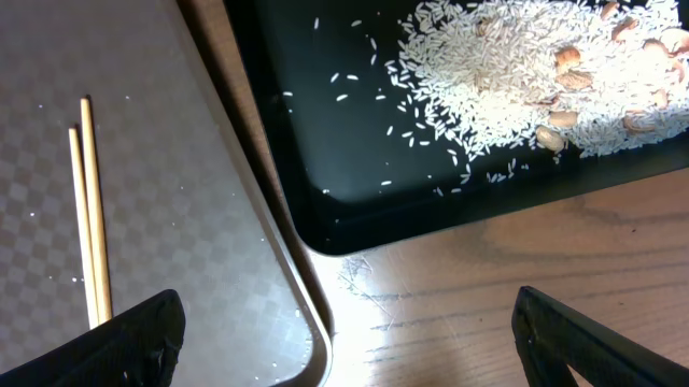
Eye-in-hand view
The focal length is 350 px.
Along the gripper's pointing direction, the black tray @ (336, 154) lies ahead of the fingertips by 0.153 m.
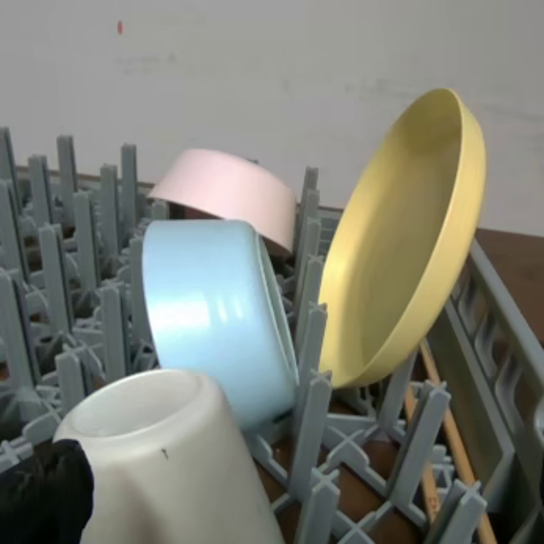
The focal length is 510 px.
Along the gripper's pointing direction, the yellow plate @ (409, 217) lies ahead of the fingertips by 0.226 m.
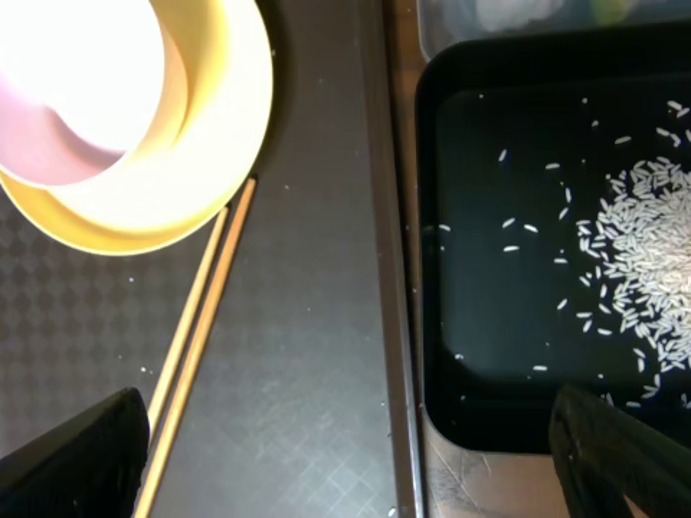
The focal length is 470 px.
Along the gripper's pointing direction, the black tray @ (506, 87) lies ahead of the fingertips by 0.183 m.
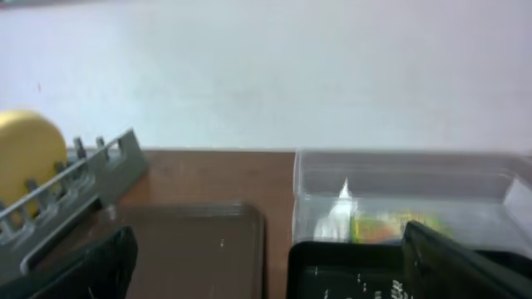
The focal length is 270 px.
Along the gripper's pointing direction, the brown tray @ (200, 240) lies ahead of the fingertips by 0.232 m.
